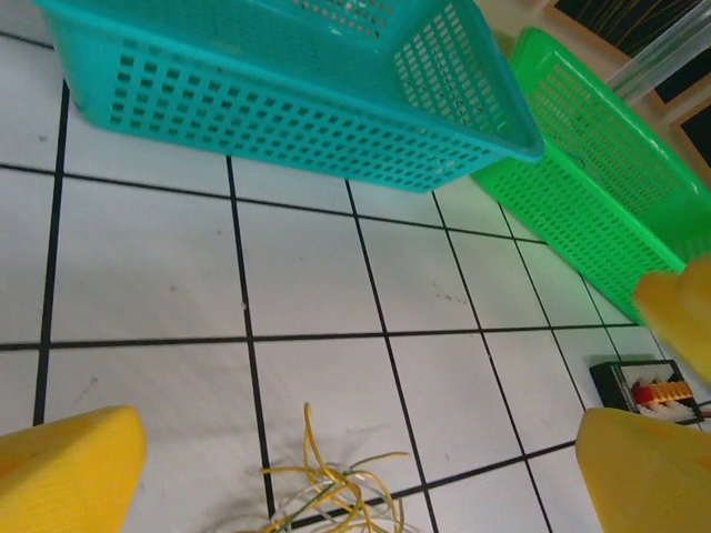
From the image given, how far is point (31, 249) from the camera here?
0.717 ft

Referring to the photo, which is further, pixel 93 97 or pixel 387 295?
pixel 387 295

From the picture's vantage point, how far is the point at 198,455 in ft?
0.703

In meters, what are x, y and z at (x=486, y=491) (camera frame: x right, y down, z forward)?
(0.089, 0.149, 0.293)

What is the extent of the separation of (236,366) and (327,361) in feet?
0.192

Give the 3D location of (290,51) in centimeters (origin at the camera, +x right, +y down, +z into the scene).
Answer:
(-5.8, -20.2, 40.6)

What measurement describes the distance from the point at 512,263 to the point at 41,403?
39.0 centimetres

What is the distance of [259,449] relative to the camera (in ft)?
0.757

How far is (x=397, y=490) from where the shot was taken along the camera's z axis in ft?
0.854

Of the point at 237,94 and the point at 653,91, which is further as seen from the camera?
the point at 653,91

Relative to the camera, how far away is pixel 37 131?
248 millimetres

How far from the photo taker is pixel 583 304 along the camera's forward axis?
1.549 feet

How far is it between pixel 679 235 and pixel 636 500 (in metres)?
0.646

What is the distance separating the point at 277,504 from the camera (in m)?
0.222

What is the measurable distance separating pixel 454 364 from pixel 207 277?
7.51 inches

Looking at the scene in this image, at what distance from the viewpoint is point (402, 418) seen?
0.286 meters

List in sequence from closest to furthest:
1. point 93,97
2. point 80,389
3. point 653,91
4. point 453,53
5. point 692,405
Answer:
point 80,389, point 93,97, point 453,53, point 692,405, point 653,91
